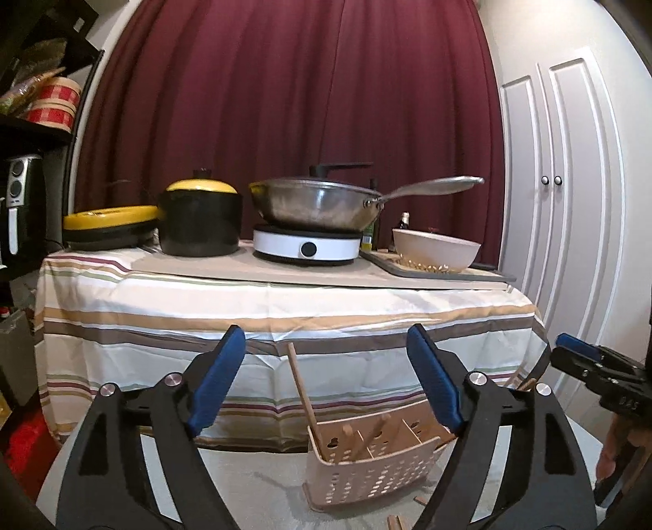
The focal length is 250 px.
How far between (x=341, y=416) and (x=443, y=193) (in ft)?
1.516

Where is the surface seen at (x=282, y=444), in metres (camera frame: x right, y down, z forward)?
(-0.088, 0.360, 0.404)

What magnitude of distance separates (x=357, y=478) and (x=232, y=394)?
10.70 inches

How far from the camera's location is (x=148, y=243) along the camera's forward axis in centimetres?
53.4

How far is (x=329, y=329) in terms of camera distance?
1.269ft

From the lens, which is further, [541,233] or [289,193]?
[541,233]

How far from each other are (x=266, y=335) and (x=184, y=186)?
0.356 m

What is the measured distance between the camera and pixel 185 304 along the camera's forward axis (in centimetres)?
35.9

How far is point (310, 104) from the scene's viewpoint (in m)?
0.797

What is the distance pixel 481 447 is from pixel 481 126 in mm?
1105

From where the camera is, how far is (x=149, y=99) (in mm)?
630

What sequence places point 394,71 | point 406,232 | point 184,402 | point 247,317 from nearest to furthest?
point 184,402, point 247,317, point 406,232, point 394,71

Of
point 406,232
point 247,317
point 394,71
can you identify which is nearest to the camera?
point 247,317

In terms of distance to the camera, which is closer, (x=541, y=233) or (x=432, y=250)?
(x=432, y=250)

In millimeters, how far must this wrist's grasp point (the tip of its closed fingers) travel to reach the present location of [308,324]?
262

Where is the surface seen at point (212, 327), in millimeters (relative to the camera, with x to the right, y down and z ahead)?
(-176, 98, 352)

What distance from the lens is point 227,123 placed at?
767 mm

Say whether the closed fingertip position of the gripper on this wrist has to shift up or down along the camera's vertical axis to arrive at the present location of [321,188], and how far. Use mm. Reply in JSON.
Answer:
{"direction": "up", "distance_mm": 172}

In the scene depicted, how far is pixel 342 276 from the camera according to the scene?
1.564 ft

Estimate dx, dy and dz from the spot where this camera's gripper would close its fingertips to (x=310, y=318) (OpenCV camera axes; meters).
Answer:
(-0.025, 0.050, 0.259)

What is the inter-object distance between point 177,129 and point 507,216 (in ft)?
4.628

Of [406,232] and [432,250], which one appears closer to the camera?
[432,250]

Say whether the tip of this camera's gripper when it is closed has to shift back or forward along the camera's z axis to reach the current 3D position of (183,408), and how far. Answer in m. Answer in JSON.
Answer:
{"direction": "back", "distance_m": 0.070}

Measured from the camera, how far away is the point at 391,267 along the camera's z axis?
1.729 feet

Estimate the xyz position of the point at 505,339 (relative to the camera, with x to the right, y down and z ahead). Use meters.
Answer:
(0.420, 0.177, 0.461)

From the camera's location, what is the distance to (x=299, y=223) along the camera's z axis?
0.487m

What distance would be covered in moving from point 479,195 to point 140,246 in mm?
1122
